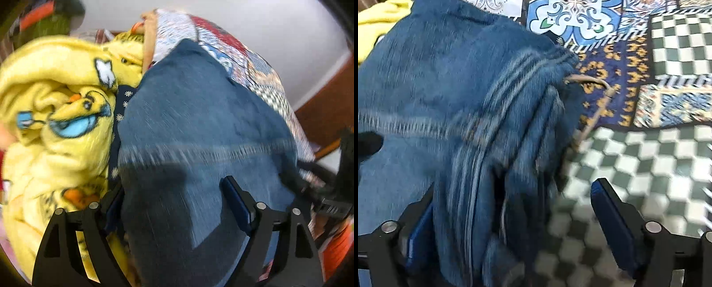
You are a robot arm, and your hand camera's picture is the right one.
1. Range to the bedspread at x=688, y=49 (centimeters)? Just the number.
13.3
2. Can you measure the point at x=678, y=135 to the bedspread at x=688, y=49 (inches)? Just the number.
3.3
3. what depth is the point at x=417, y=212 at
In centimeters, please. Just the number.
8.3
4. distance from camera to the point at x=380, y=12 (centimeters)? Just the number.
23.2
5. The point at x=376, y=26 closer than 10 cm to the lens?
No.
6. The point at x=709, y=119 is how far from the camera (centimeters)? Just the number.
9.4
